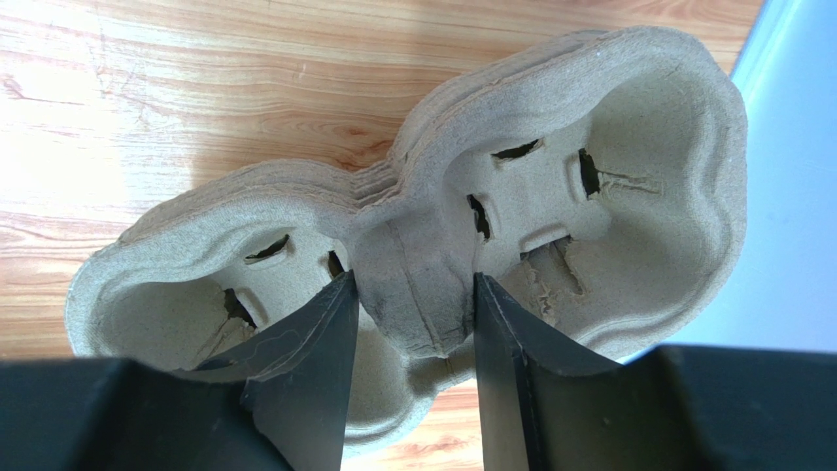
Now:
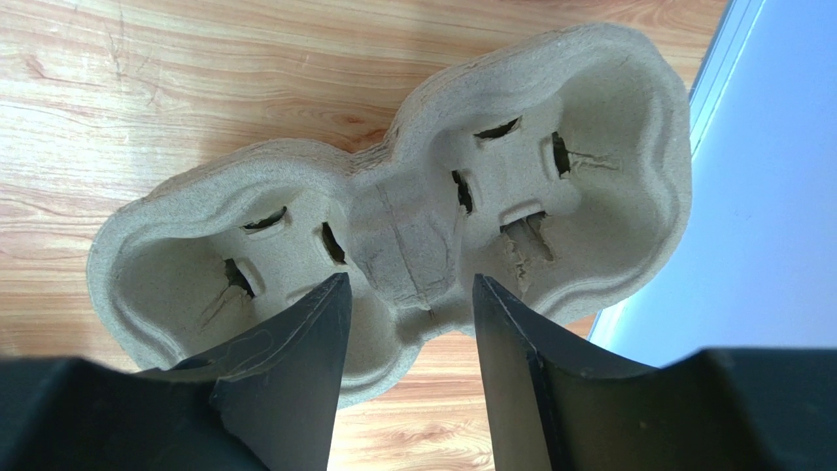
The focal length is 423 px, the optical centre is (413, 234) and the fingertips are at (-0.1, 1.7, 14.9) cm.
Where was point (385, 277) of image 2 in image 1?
[396, 325]
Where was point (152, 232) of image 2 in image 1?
[134, 277]
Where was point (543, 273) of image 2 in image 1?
[572, 309]
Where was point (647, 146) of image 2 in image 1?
[695, 168]
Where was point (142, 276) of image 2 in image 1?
[129, 318]
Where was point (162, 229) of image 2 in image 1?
[144, 274]
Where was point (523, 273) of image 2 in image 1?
[548, 307]
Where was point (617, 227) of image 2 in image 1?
[654, 255]
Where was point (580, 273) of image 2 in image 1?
[614, 310]
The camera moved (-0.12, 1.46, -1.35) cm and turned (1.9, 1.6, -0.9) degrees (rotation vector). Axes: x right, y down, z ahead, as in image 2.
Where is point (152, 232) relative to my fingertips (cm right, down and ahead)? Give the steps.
In image 1: (134, 277)
Lens distortion: small
With the camera's turn undone = (134, 277) rotated by (-1.9, -1.6, 0.9) degrees = (115, 288)
Parallax in y = 288 - 232 = 56 px
Pixels from centre = 288 - 234 = 54 px
Depth = (focal length * move down - pixels from centre * move ahead) / parallax = (423 * 1.46 - 54 * (-1.35)) / 56 = (617.58 - (-72.9)) / 56 = 690.48 / 56 = 12.3 cm
Right of the camera = (x - centre x) * depth / focal length = (152 - 413) * 12.3 / 423 = -7.6 cm
Down from the camera = (y - centre y) * depth / focal length = (232 - 234) * 12.3 / 423 = -0.1 cm
Offset = (right, down, depth) - fingertips = (-7.6, -0.1, 12.3) - (-0.1, 1.7, 14.9) = (-7.5, -1.8, -2.6) cm
Would the fingertips close on that exact spot? no
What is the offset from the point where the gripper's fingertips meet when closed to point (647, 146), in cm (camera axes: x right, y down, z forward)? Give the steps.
In image 1: (695, 168)
Lens distortion: small
With the camera's turn undone = (695, 168) rotated by (-1.9, -1.6, 0.9) degrees = (678, 188)
Parallax in y = 188 - 146 = 42 px
Pixels from centre = 188 - 234 = -46 px
Depth = (focal length * move down - pixels from centre * move ahead) / parallax = (423 * 1.46 - (-46) * (-1.35)) / 42 = (617.58 - 62.1) / 42 = 555.48 / 42 = 13.2 cm
Right of the camera = (x - centre x) * depth / focal length = (647 - 413) * 13.2 / 423 = 7.3 cm
Down from the camera = (y - centre y) * depth / focal length = (146 - 234) * 13.2 / 423 = -2.7 cm
Offset = (right, down, depth) - fingertips = (7.3, -2.7, 13.2) - (-0.1, 1.7, 14.9) = (7.4, -4.4, -1.7) cm
Would the fingertips close on that exact spot? no
